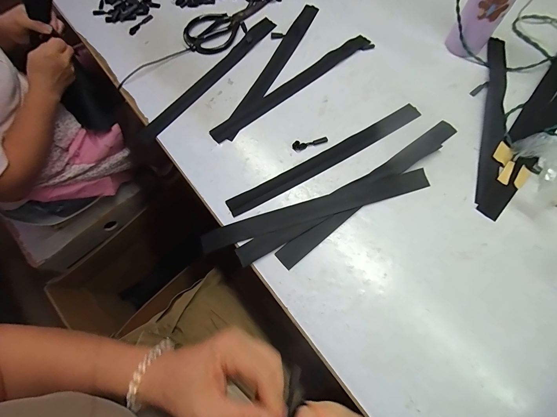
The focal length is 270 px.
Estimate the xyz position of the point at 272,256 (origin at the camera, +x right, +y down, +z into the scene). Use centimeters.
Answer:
(-0.9, 6.9, 38.7)

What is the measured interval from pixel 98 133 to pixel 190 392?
24.21 inches

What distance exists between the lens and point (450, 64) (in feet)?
1.634

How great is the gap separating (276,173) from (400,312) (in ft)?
0.862

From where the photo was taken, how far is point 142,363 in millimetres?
256

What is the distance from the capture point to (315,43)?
53.3 cm

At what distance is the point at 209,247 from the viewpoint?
15.76 inches

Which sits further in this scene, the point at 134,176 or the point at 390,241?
the point at 134,176

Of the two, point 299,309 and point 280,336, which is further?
point 280,336

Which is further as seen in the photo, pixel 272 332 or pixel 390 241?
pixel 272 332

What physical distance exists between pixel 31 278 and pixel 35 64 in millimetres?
1045

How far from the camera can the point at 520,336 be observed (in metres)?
0.344

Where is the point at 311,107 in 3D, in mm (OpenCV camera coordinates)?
(57, -176, 476)

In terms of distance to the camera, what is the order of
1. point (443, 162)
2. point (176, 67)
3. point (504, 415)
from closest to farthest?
1. point (504, 415)
2. point (443, 162)
3. point (176, 67)

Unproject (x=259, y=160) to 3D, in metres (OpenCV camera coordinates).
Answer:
(-0.030, -0.078, 0.444)

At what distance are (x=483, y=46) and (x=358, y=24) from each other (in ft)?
0.758

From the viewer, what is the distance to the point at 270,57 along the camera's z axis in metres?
0.521

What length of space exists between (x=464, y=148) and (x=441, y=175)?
0.205 feet

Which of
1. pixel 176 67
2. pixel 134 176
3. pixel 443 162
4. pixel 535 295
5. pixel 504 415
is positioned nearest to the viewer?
pixel 504 415

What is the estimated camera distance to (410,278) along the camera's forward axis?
37.1 cm

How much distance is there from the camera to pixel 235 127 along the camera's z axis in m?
0.469

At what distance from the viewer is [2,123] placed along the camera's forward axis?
1.648 ft

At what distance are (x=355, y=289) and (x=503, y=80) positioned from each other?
450mm
